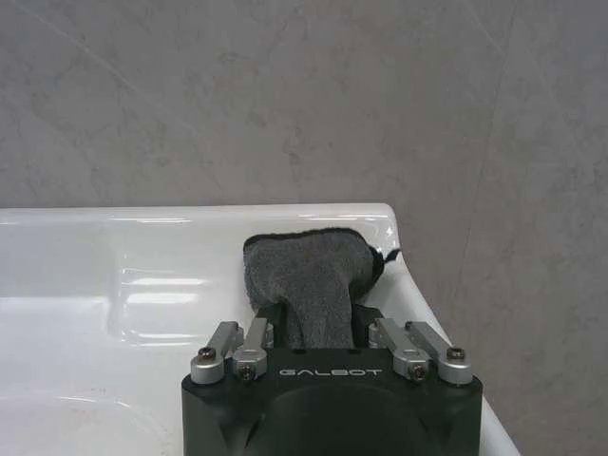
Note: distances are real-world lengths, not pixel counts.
direct distance the point at (519, 199)–the point at (205, 198) ... 27 centimeters
larger camera distance the point at (205, 198) or the point at (481, 274) ... The point at (481, 274)
farther one between the point at (519, 199) and the point at (119, 64) ... The point at (519, 199)
measured depth of the point at (353, 121) ... 28 centimeters
depth to the point at (50, 258) ... 28 centimeters
the point at (100, 213) distance to camera ... 28 centimeters
